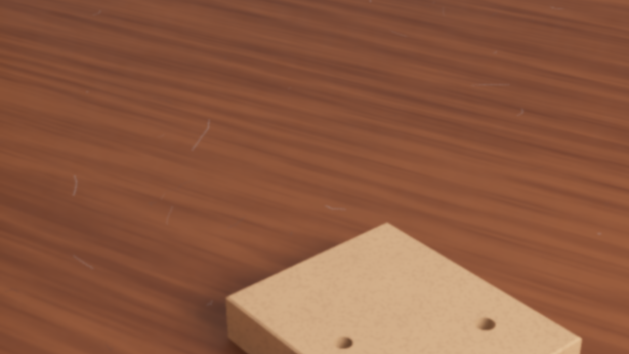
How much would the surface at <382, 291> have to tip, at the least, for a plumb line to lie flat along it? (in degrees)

90°

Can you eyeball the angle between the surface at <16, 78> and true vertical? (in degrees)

90°

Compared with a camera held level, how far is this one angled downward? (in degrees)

30°

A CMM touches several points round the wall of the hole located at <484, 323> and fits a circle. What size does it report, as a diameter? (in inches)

0.2 inches

